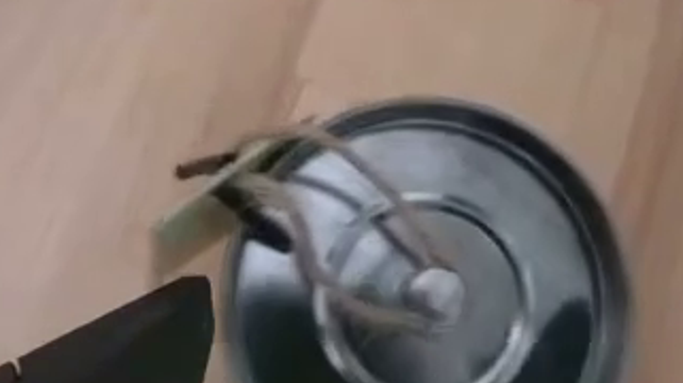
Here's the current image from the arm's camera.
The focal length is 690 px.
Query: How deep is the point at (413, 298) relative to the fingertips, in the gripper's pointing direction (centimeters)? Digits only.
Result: 1.5
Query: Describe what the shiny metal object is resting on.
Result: The shiny metal object is on a light brown, wood-look surface.
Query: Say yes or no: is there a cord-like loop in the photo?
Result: Yes, there is a tan cord-like loop in view.
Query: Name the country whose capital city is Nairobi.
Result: Kenya
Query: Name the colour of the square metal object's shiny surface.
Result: It's round, not square, and silver.
